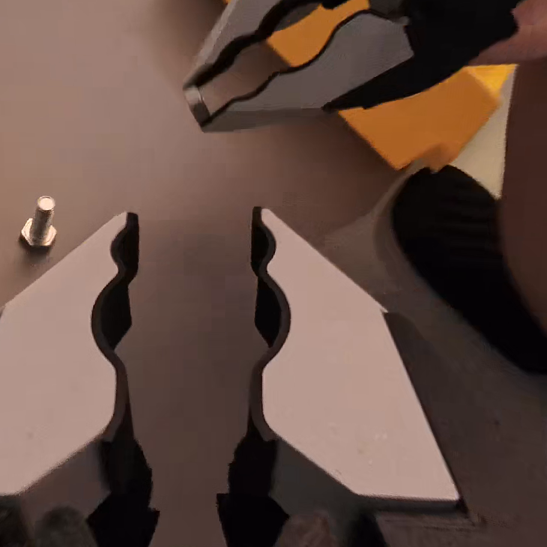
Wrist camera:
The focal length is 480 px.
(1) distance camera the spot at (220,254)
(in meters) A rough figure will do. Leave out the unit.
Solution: 0.31
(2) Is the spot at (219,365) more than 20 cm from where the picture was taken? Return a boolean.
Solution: true
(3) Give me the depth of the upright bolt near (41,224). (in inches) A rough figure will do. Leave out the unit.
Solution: 9
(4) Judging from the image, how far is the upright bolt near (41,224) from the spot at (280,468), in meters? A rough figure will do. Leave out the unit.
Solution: 0.20
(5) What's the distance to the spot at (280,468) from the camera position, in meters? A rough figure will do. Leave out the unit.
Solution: 0.07
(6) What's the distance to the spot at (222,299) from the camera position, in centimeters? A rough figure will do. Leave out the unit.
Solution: 30
